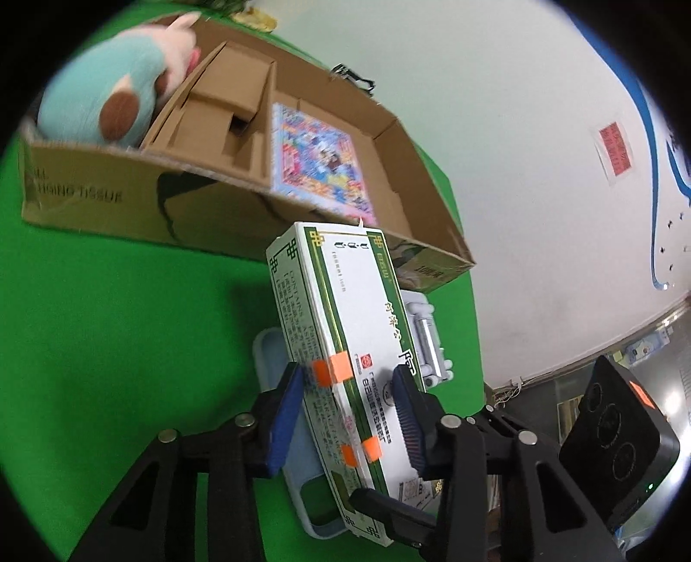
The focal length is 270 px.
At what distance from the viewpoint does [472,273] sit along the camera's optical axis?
1208mm

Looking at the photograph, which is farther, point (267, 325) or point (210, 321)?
point (267, 325)

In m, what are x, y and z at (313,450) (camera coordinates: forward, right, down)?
(0.155, -0.023, 0.103)

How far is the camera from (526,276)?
1120 millimetres

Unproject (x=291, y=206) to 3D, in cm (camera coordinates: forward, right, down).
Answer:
(14.5, -3.2, -5.2)

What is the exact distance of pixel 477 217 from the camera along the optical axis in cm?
99.5

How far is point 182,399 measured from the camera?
12.0 centimetres

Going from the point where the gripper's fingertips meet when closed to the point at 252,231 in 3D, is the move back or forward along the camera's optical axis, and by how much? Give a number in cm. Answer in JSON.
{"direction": "forward", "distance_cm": 2.7}

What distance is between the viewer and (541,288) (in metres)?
1.141

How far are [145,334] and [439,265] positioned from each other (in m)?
0.262

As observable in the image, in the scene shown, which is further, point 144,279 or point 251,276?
point 251,276

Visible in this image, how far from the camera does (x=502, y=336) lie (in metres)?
1.472

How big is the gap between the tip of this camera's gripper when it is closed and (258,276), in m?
0.099

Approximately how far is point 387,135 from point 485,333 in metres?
1.432

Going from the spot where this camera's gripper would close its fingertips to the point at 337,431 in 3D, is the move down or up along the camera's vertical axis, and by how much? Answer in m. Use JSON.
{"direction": "down", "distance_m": 0.025}

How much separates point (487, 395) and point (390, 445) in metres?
2.358

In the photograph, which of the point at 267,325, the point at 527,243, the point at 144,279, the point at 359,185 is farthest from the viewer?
the point at 527,243

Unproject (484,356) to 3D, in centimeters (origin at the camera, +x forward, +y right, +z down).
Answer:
(165.5, 97.2, 41.6)

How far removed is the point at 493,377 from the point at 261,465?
2.214 m

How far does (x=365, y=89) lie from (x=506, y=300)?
123.0 centimetres

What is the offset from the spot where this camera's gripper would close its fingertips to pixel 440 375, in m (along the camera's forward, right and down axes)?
(0.120, 0.096, 0.046)

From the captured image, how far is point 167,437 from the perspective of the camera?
0.060 metres

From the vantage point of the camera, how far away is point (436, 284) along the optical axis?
311 millimetres

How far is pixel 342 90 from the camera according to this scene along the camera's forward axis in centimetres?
35.2

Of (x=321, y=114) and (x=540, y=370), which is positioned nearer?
(x=321, y=114)

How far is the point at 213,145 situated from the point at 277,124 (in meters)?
0.090

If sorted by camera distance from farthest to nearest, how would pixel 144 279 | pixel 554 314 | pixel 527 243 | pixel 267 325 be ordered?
pixel 554 314
pixel 527 243
pixel 267 325
pixel 144 279
